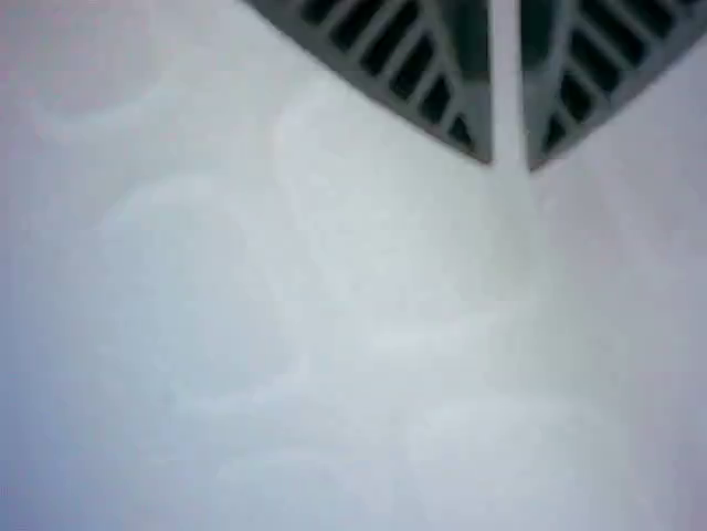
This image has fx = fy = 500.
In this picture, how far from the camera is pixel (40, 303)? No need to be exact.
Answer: Along the camera's viewing axis, pixel (40, 303) is 5 inches out.
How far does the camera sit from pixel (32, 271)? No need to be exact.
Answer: The photo places pixel (32, 271) at a depth of 5 inches.
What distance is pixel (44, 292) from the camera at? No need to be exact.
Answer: The range from the camera to pixel (44, 292) is 5 inches.
